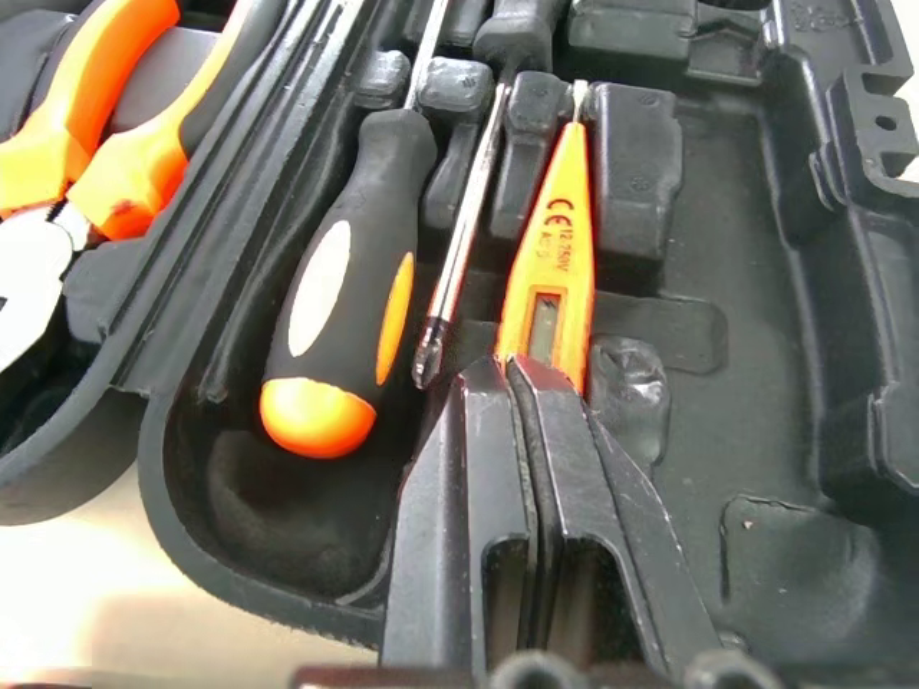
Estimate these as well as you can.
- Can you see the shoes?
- no
